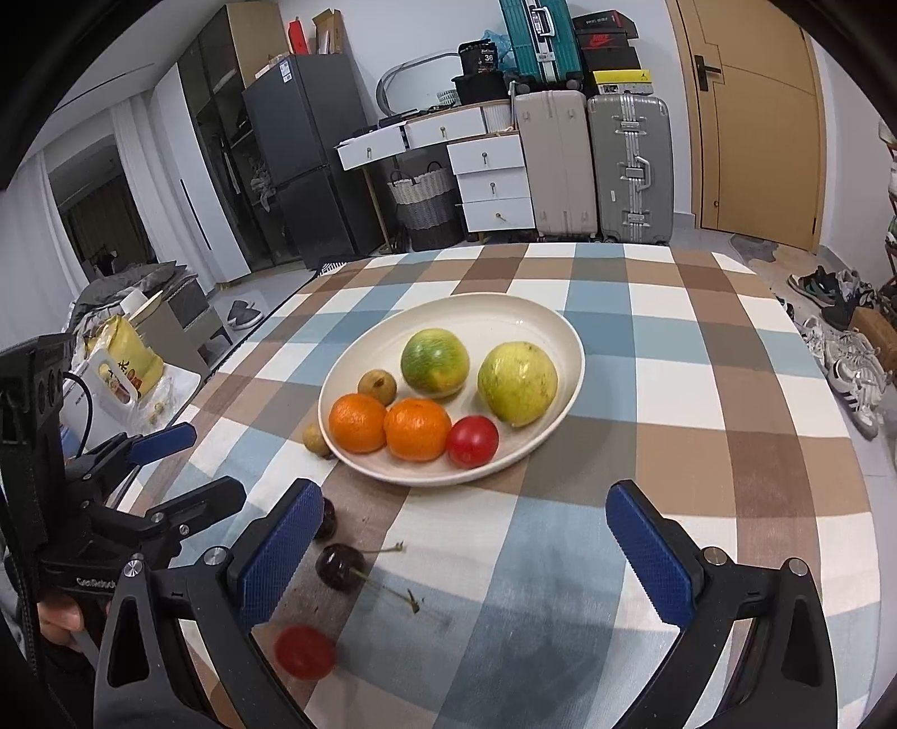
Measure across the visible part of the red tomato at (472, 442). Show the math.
True size: about 3.1 cm
Opposite edges: (447, 442), (498, 442)
Apparent size = 498 - 447 = 51 px
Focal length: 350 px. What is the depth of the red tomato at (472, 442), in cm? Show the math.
Distance from the camera = focal length * true size / apparent size = 350 * 3.1 / 51 = 21.3 cm
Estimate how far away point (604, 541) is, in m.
0.167
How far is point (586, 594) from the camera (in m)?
0.148
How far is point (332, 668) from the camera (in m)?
0.132
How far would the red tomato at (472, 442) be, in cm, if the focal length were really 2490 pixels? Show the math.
Distance from the camera = focal length * true size / apparent size = 2490 * 3.1 / 51 = 151.4 cm
